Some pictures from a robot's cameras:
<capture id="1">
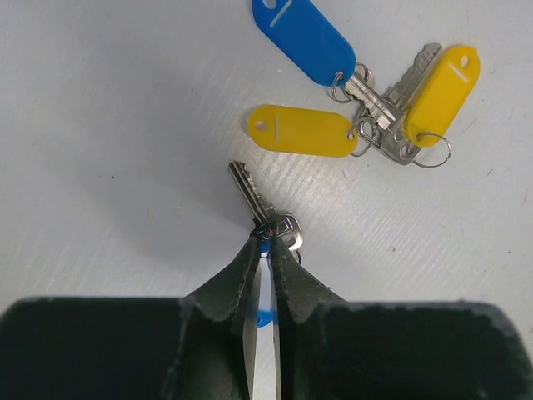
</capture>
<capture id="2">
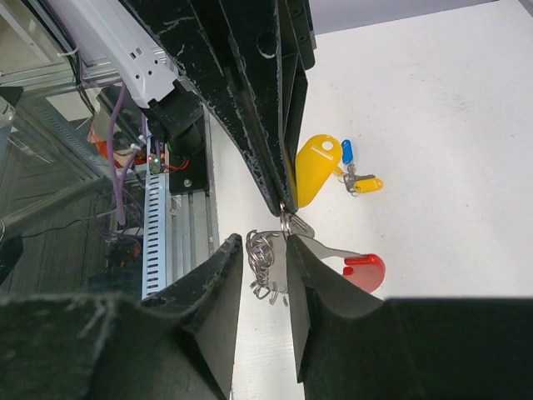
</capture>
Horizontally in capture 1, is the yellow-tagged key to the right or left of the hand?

right

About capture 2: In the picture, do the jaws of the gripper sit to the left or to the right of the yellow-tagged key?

left

